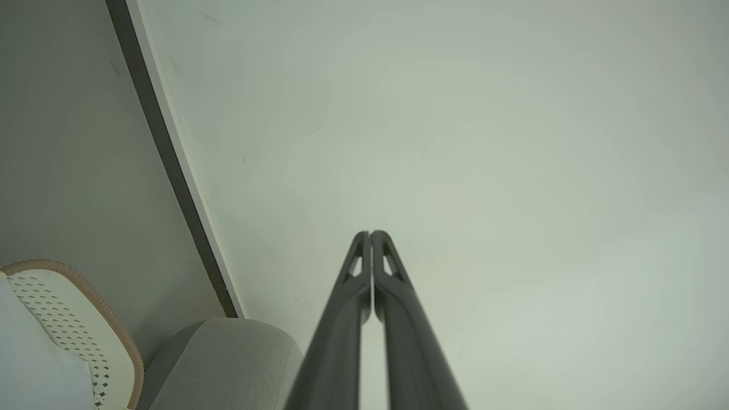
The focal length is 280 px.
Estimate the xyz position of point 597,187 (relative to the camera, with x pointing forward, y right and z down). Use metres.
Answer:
(0.659, 0.568, -0.072)

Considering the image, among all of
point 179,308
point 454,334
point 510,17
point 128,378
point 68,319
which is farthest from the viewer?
point 454,334

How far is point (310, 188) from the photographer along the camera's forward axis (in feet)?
2.259

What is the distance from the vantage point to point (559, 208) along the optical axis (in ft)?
2.283

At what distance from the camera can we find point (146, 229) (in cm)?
61.5

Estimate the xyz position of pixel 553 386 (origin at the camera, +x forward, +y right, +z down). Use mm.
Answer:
(1172, 823, 740)

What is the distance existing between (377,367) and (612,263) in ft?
2.782

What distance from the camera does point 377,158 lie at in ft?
2.108

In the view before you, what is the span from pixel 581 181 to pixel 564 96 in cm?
22.0

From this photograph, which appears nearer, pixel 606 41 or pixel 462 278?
pixel 606 41

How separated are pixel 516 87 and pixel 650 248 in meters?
0.640

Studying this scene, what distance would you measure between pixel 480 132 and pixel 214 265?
809 millimetres

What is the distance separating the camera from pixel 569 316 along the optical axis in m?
0.920

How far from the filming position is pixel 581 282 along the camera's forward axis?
0.830m

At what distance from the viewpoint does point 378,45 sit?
520 mm

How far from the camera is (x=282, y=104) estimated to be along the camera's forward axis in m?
0.583

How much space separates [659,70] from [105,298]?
1176 mm

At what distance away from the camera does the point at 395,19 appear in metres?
0.498

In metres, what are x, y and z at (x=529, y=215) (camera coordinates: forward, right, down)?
(0.711, 0.426, -0.004)

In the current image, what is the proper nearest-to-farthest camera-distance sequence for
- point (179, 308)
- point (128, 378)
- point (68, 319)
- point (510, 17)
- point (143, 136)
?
1. point (68, 319)
2. point (128, 378)
3. point (510, 17)
4. point (143, 136)
5. point (179, 308)

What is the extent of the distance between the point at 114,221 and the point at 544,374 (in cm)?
151.9

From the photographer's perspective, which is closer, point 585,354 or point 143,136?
point 143,136

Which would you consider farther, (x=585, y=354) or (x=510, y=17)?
(x=585, y=354)
